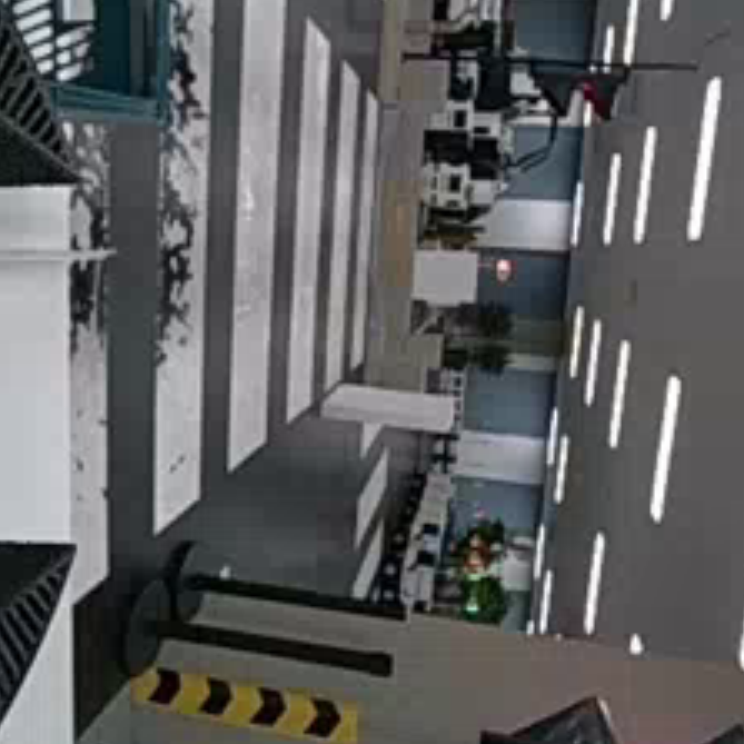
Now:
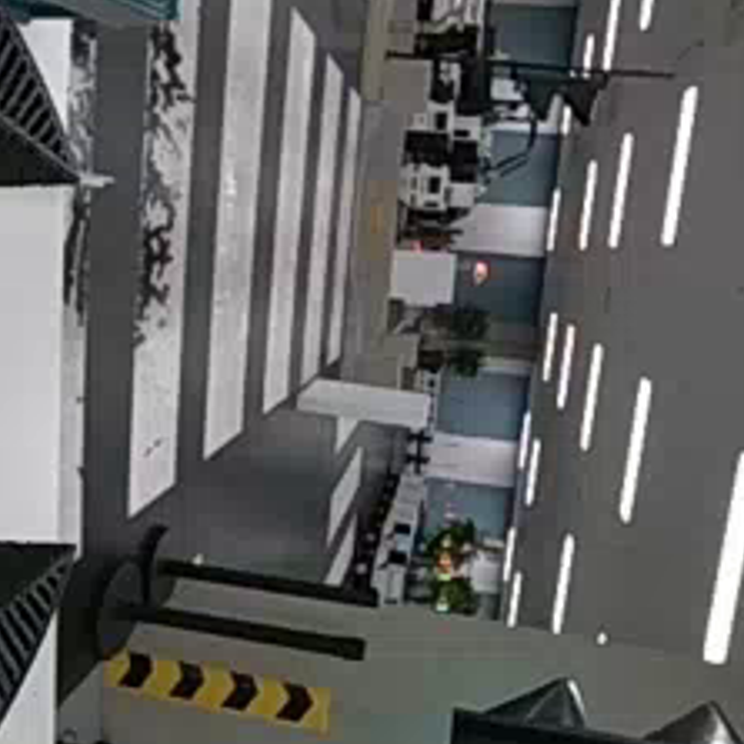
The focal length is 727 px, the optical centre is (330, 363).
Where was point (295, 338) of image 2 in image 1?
[317, 346]
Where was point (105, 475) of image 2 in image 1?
[129, 494]
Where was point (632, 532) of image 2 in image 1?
[663, 531]
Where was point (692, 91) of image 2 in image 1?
[716, 82]
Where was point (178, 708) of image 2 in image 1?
[206, 725]
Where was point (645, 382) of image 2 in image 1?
[674, 380]
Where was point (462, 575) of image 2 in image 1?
[491, 574]
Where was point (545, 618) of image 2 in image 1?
[578, 618]
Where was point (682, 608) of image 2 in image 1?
[716, 612]
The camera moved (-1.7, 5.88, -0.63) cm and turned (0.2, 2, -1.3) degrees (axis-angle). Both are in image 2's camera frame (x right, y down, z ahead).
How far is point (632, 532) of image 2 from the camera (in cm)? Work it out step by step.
In image 1: (663, 531)
Lens distortion: small
Corrected for the turn = (663, 531) rotated by (-0.2, -2, 1.3) degrees = (629, 538)
Parallax in y = 538 - 532 = 6 px, too small to triangulate
Depth by eye: about 597.6 cm
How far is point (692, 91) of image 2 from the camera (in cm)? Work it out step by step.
In image 1: (716, 82)
Lens distortion: small
Corrected for the turn = (716, 82) rotated by (-0.2, -2, 1.3) degrees = (690, 98)
Parallax in y = 98 - 91 = 7 px, too small to triangulate
Depth by eye: about 574.2 cm
